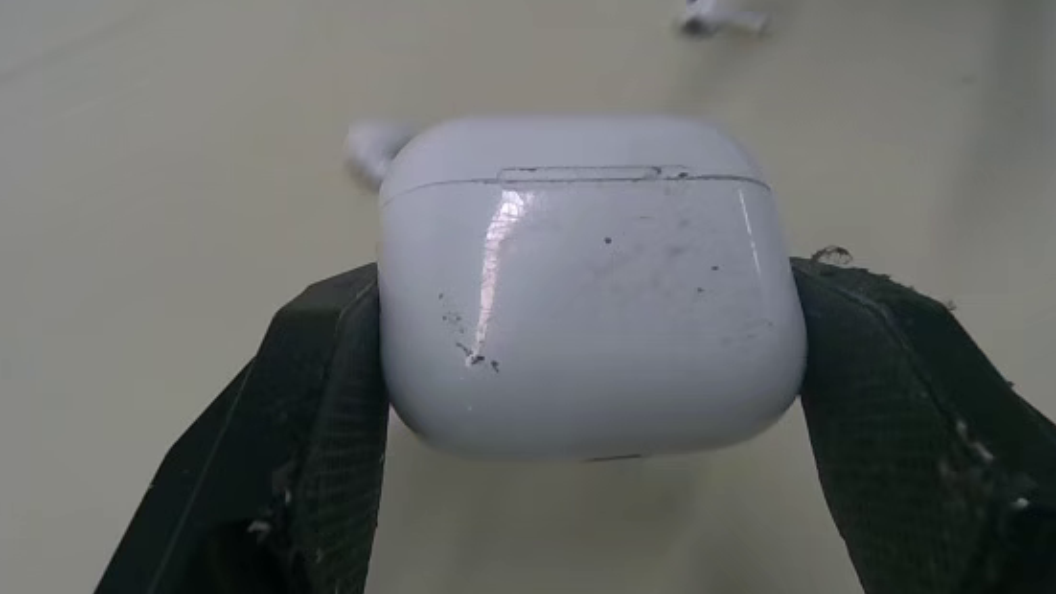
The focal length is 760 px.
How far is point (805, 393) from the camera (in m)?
0.09
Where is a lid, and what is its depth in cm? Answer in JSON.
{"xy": [505, 150], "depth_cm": 9.3}
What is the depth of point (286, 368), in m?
0.07
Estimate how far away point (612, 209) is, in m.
0.09
